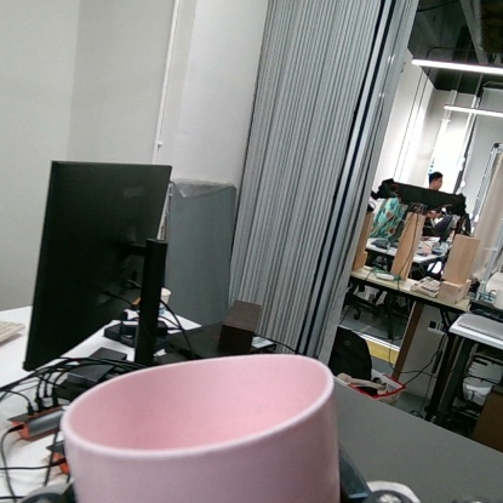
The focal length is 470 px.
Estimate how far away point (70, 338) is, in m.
0.81
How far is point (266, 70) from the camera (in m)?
2.45
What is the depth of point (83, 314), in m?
0.82
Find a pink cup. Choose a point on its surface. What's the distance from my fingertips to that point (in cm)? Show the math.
Where the fingertips would meet: pixel (227, 473), depth: about 16.4 cm
Pink cup: pixel (203, 461), depth: about 8.8 cm
Forward = object depth - fingertip depth = 8.8 - 16.4 = -7.6 cm
Right of the fingertips: about 0.0 cm
Down from the fingertips: about -3.1 cm
Distance = sqrt(forward^2 + right^2 + down^2) = sqrt((-7.6)^2 + 0.0^2 + (-3.1)^2) = 8.2 cm
